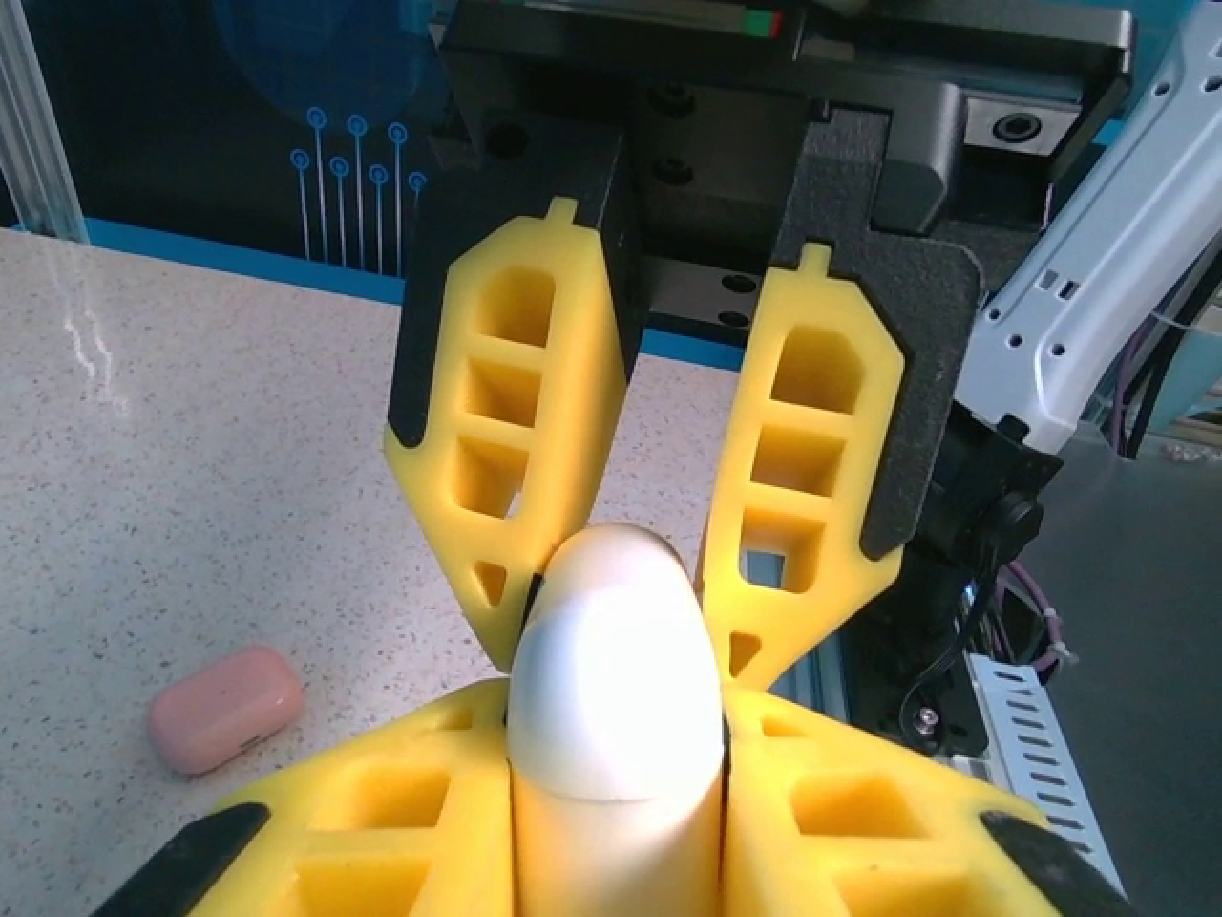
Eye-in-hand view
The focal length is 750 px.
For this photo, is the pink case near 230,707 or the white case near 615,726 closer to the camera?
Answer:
white case
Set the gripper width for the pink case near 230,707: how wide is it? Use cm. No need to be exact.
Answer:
4
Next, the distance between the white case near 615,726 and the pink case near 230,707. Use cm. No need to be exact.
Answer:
32
